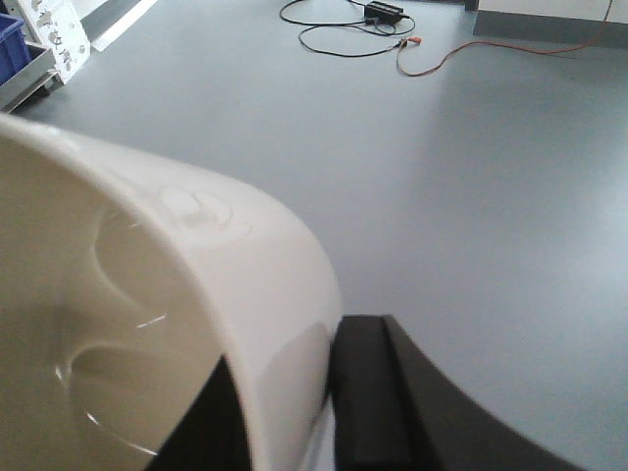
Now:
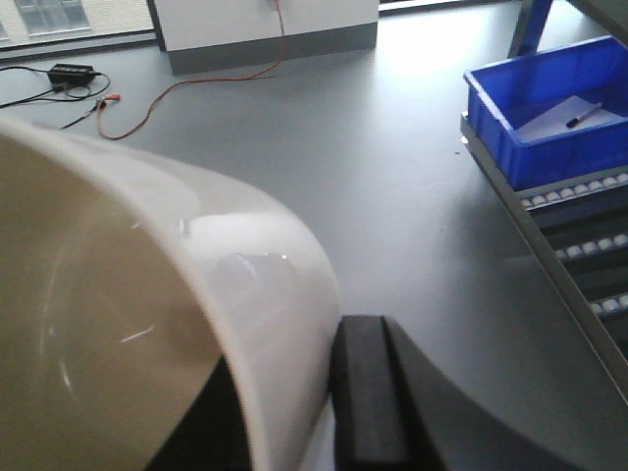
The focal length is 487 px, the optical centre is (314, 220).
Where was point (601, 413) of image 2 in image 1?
out of view
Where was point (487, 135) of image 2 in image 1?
out of view
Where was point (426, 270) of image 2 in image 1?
[561, 284]
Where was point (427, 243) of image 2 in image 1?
[568, 257]
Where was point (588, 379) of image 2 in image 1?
out of view
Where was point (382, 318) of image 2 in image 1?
on the gripper
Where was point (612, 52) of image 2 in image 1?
out of view
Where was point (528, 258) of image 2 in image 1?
out of view
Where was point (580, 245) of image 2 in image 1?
out of view
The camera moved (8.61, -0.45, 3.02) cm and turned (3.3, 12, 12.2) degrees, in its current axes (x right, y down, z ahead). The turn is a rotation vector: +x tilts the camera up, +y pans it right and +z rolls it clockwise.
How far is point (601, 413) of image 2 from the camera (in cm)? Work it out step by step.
Match in image 1: out of view, so can't triangulate
Depth by eye ~ 106.7 cm
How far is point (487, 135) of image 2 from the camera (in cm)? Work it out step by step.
Match in image 1: out of view, so can't triangulate
Depth by eye ~ 132.7 cm
